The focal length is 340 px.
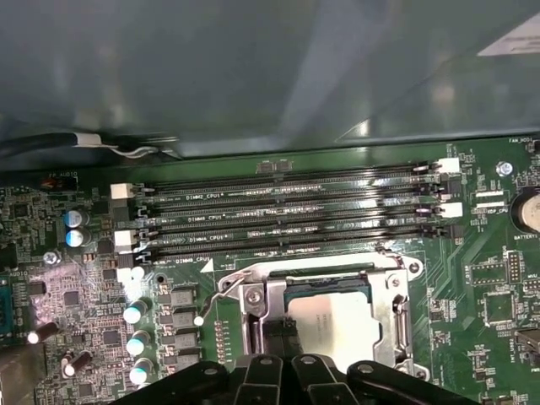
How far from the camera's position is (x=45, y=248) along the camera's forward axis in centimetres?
15.8

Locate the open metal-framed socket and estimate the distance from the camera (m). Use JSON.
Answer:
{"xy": [397, 312], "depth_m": 0.164}

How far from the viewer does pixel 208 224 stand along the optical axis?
0.531 feet

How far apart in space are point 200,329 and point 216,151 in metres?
0.087

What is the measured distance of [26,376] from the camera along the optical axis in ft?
0.486

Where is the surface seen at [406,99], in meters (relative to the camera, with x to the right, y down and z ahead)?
(0.039, -0.031, 0.095)

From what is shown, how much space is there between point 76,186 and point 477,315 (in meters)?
0.212

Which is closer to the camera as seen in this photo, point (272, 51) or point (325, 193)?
point (272, 51)

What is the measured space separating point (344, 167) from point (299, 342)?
0.084 m

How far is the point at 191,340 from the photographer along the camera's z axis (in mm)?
157

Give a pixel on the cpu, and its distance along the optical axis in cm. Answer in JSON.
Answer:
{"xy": [337, 325], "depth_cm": 16.0}

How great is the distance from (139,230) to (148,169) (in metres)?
0.031

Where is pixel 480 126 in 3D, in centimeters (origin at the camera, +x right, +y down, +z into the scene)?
(9.6, -3.6, 15.0)

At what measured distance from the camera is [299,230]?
0.540ft

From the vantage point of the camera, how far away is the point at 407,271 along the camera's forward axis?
0.169m

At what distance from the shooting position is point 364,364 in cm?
10.8

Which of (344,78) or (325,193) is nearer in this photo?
(344,78)

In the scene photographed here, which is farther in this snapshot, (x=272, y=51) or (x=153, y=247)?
(x=153, y=247)

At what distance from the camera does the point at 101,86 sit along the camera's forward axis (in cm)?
7.6
